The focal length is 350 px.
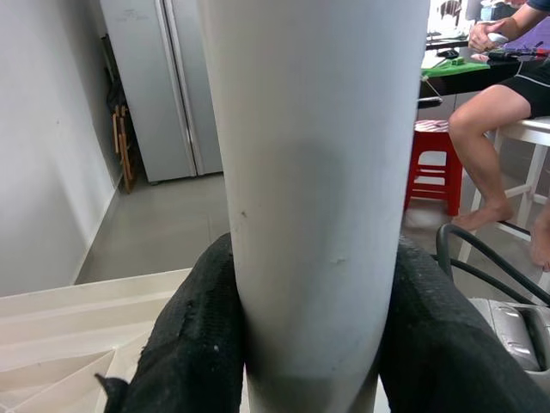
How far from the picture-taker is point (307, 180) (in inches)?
2.09

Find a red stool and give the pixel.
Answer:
(434, 163)

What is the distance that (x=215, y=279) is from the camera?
6.8 centimetres

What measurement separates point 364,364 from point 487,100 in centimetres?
117.4

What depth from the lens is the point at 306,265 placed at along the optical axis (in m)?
0.056

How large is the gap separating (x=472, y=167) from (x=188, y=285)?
121.1 centimetres

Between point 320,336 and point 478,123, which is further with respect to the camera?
point 478,123

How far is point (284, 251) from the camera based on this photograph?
56mm

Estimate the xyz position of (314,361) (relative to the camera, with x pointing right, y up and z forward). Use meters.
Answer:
(0.006, -0.028, 0.063)

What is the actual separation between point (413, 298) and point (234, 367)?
3.4 centimetres

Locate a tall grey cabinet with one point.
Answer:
[163,85]

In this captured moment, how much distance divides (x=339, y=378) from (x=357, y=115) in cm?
4.6

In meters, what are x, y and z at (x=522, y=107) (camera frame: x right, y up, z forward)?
(0.686, 0.278, 0.986)

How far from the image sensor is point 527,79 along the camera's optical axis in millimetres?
992

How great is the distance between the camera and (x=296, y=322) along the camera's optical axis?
60mm

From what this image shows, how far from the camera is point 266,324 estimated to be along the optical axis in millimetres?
63

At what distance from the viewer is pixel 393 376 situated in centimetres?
6.7

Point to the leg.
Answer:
(314, 189)

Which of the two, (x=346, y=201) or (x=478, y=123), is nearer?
(x=346, y=201)
